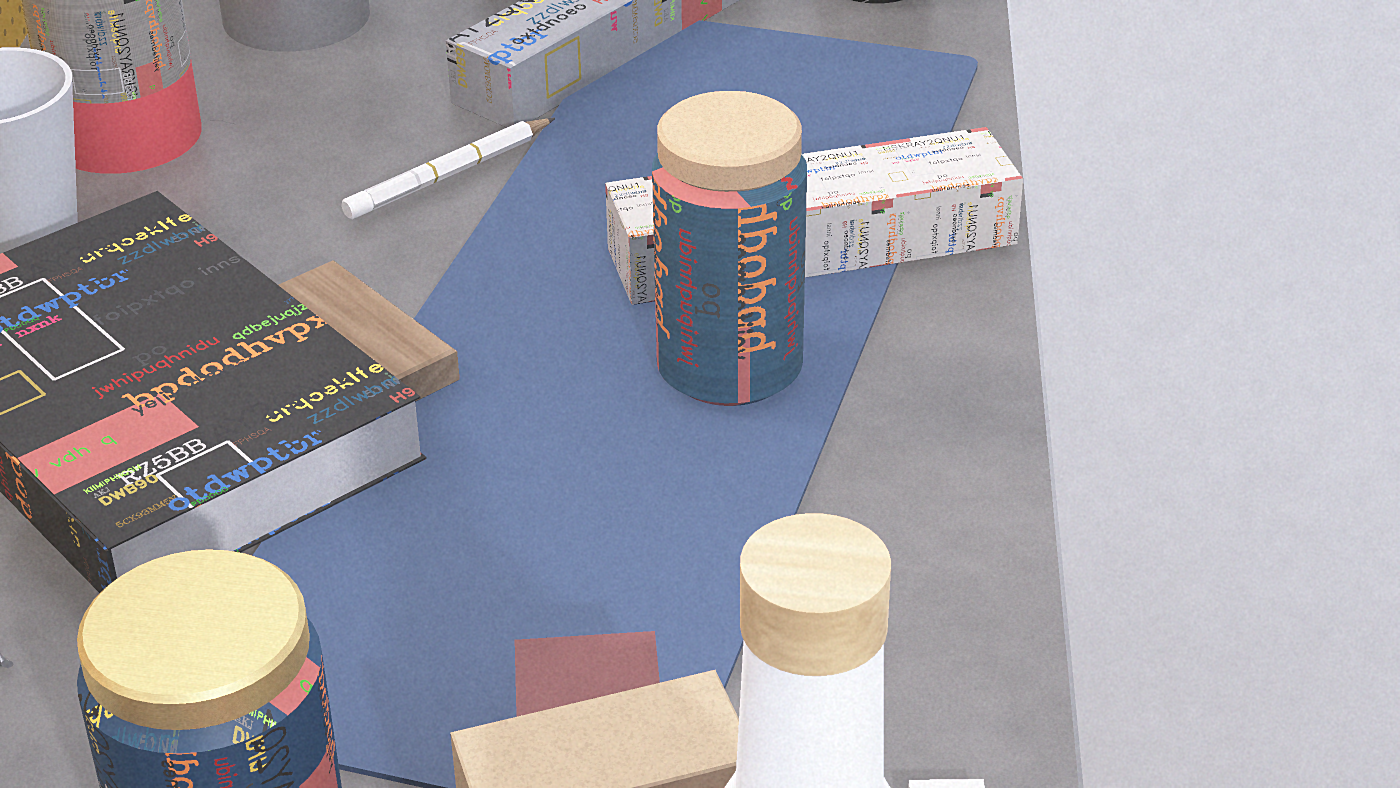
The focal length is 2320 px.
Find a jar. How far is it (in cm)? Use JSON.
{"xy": [205, 678], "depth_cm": 70.6}
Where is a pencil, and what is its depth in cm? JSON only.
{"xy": [441, 167], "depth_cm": 113.5}
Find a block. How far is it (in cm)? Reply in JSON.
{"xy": [377, 327], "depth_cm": 101.0}
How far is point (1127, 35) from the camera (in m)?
3.15
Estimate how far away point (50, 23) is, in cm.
110.8
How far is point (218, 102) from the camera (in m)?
1.21
